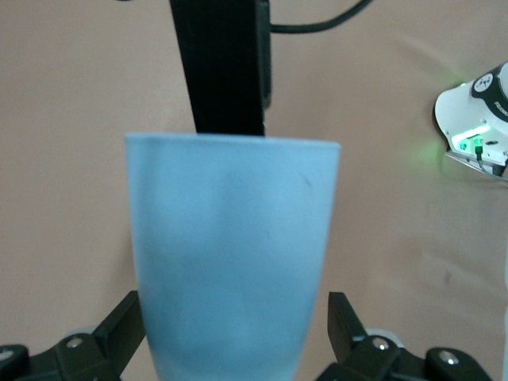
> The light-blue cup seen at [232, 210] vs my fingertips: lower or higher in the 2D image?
The light-blue cup seen at [232, 210] is higher in the 2D image.
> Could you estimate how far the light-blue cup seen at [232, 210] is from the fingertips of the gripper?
The gap is 0.08 m.
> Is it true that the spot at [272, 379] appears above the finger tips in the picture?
No.
